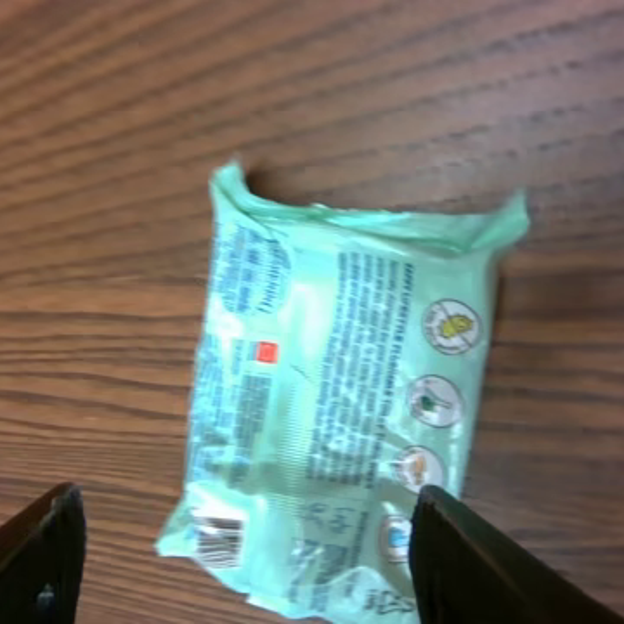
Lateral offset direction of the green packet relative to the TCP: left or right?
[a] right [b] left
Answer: [a] right
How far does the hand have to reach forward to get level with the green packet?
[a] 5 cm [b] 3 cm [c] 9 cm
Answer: [a] 5 cm
